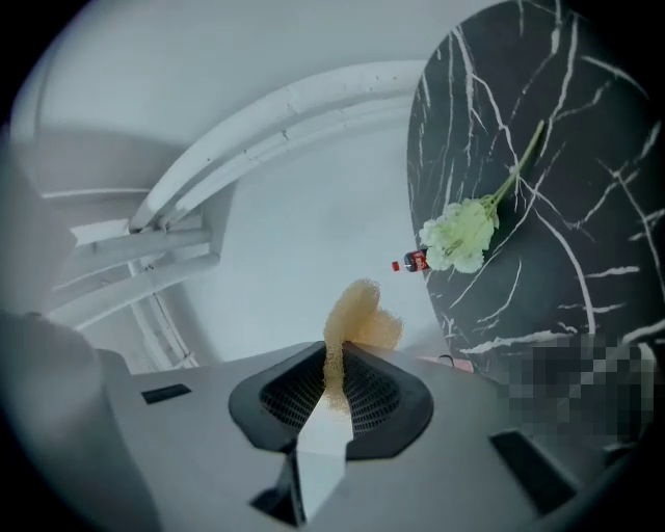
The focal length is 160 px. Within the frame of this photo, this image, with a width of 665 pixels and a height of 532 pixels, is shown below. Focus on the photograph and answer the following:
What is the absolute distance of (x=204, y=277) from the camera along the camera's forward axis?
3.615 ft

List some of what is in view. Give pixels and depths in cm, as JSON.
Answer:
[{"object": "yellow sponge", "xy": [356, 323], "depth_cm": 11.5}]

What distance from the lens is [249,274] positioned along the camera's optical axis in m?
1.002

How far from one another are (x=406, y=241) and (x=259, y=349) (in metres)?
1.394

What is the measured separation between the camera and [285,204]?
84.6cm

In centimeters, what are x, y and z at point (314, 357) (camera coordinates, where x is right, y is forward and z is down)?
(-1.2, 8.8, 5.7)

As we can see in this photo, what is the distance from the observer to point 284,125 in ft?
1.215

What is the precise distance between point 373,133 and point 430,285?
80.1 centimetres

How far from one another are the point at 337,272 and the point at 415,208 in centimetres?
53.5

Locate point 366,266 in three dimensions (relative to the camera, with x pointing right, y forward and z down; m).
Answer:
(0.181, 0.875, 0.005)

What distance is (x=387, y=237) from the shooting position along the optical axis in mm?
812

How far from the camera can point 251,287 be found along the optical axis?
40.35 inches

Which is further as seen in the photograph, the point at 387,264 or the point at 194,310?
the point at 194,310

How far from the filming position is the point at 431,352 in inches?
38.10

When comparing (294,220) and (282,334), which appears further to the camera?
(282,334)

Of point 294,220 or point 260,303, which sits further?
point 260,303

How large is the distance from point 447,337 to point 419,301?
0.432 meters

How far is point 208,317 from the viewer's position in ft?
3.979
